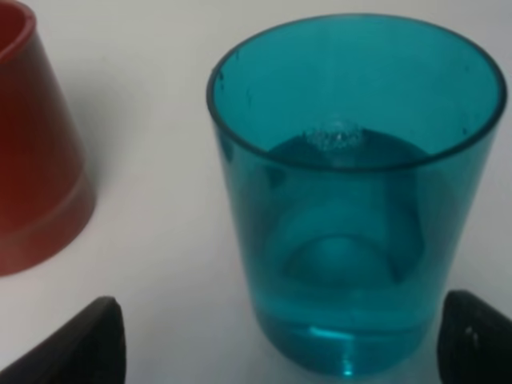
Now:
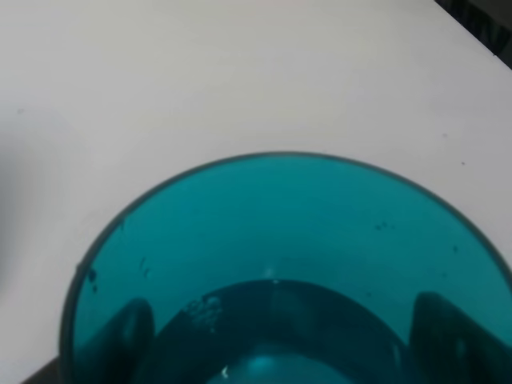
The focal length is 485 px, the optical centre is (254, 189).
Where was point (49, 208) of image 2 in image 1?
[144, 121]
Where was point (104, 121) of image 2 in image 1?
[177, 57]
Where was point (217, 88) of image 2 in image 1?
[268, 23]
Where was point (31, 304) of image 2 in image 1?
[141, 181]
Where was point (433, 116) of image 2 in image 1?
[462, 26]
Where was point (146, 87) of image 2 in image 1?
[208, 29]
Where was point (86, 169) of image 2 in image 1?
[168, 92]
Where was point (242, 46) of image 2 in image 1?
out of view
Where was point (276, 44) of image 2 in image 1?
out of view
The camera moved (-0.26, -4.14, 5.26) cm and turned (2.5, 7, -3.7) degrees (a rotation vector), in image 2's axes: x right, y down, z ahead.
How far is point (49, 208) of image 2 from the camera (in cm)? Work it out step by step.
Match in image 1: (144, 121)
Lens distortion: small
With the camera's turn undone = (144, 121) rotated by (-2.5, -7, 3.7) degrees = (85, 131)
Disparity in y = 131 - 208 = -77 px
Pixels from centre = 131 - 189 = -58 px
Depth = (focal length · move down - pixels from centre · move ahead) / disparity = (485 · (-4.14) - (-58) · 5.26) / (-77) = (-2007.9 - (-305.08)) / (-77) = -1702.82 / (-77) = 22.1 cm
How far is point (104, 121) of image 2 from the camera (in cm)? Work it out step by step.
Match in image 1: (177, 57)
Lens distortion: small
With the camera's turn undone = (177, 57) rotated by (-2.5, -7, 3.7) degrees = (124, 70)
Disparity in y = 70 - 121 = -51 px
Pixels from centre = 70 - 189 = -119 px
Depth = (focal length · move down - pixels from centre · move ahead) / disparity = (485 · (-4.14) - (-119) · 5.26) / (-51) = (-2007.9 - (-625.94)) / (-51) = -1381.96 / (-51) = 27.1 cm
